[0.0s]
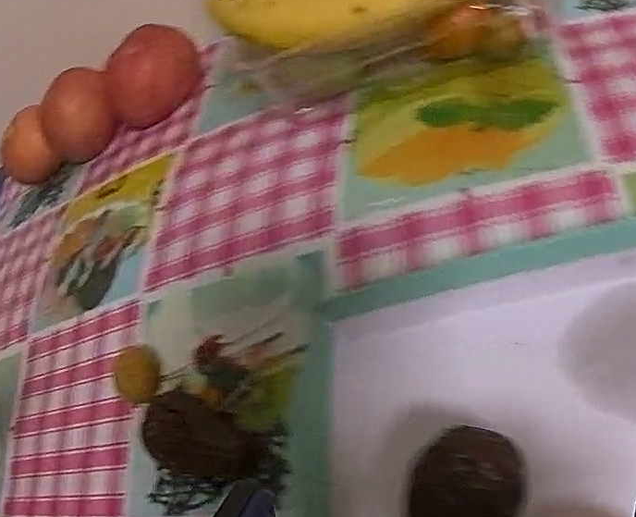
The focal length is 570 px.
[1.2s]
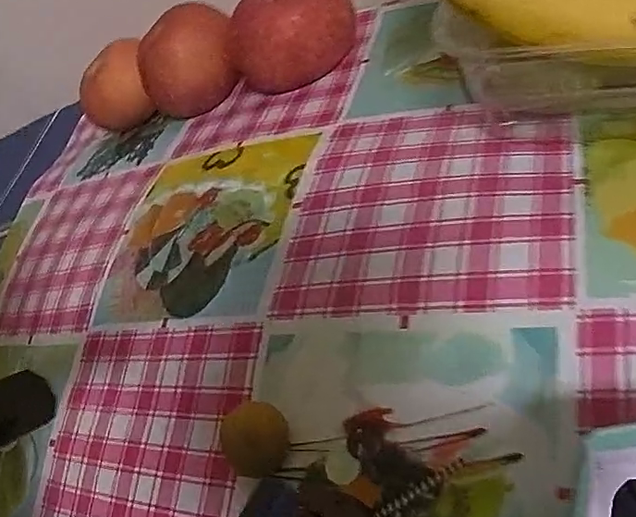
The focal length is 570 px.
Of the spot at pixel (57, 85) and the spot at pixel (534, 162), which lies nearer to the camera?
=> When the spot at pixel (57, 85) and the spot at pixel (534, 162) are compared by distance to the camera, the closer is the spot at pixel (534, 162).
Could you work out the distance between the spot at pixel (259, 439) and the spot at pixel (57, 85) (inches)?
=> The straight-line distance between the spot at pixel (259, 439) and the spot at pixel (57, 85) is 19.0 inches.
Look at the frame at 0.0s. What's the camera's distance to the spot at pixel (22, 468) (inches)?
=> The spot at pixel (22, 468) lies at roughly 12.0 inches from the camera.
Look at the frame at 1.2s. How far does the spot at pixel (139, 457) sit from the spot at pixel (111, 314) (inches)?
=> The spot at pixel (111, 314) and the spot at pixel (139, 457) are 3.4 inches apart.
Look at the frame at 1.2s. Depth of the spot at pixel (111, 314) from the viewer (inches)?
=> The spot at pixel (111, 314) appears at a camera distance of 11.4 inches.
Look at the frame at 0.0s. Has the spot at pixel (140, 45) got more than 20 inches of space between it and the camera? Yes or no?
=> No
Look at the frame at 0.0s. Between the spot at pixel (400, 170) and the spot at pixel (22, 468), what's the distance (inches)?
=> The distance of the spot at pixel (400, 170) from the spot at pixel (22, 468) is about 11.2 inches.
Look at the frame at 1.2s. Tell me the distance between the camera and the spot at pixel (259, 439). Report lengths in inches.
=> In camera coordinates, the spot at pixel (259, 439) has a depth of 7.4 inches.
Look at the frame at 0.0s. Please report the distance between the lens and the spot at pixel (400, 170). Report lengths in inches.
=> The picture puts the spot at pixel (400, 170) at a depth of 10.2 inches.
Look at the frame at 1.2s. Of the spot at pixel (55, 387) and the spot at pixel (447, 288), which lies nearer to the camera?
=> Comparing the spot at pixel (55, 387) and the spot at pixel (447, 288), the smaller distance from the camera belongs to the spot at pixel (447, 288).
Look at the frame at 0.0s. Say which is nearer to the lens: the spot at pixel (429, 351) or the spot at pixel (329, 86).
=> Looking at the spot at pixel (429, 351) and the spot at pixel (329, 86), the camera sits closer to the spot at pixel (429, 351).
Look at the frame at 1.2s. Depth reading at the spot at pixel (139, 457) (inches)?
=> The estimated depth of the spot at pixel (139, 457) from the camera is 9.1 inches.
